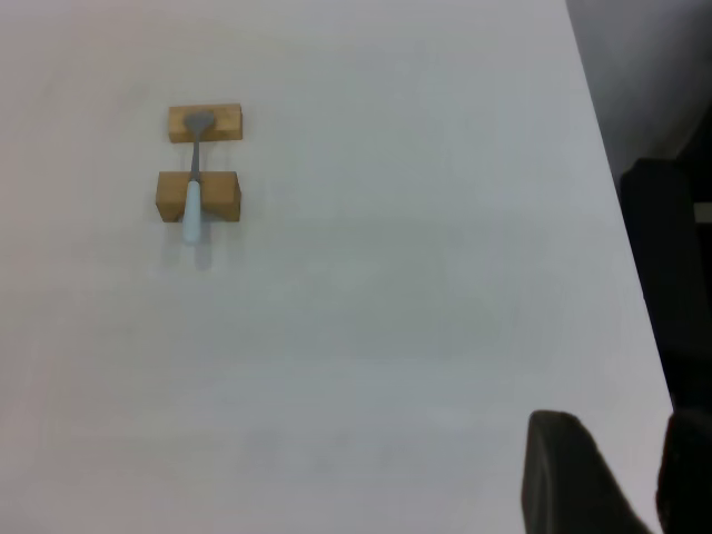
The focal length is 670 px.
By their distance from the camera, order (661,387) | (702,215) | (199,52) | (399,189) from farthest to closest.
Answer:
(702,215)
(199,52)
(399,189)
(661,387)

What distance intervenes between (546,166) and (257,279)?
0.856ft

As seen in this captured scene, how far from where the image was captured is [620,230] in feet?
1.776

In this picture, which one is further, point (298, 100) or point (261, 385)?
point (298, 100)

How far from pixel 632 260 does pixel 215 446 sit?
0.342 meters

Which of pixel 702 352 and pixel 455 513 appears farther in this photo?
pixel 702 352

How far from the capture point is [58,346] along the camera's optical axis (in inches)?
19.29

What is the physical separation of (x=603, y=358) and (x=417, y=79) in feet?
0.974

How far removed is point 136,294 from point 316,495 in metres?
0.202

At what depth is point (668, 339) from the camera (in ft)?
2.109

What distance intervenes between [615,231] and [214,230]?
319 mm

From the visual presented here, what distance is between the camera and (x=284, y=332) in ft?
1.630

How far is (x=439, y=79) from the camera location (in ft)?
2.032

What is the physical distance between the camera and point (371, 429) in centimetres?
46.2

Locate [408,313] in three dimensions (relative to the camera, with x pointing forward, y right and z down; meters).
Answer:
(0.505, 0.044, 0.030)

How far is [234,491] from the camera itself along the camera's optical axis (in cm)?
44.2

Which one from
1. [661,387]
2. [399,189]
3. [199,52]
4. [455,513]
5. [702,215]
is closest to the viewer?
[455,513]

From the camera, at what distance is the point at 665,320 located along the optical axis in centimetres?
65.5

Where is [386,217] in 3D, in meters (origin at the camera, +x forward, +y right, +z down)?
(0.546, 0.029, -0.045)

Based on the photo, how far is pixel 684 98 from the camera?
96.5 cm

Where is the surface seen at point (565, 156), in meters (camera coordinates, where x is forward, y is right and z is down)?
(0.578, 0.183, -0.099)

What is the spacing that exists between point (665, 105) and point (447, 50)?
1.611ft

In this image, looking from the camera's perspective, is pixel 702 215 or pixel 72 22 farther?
pixel 702 215
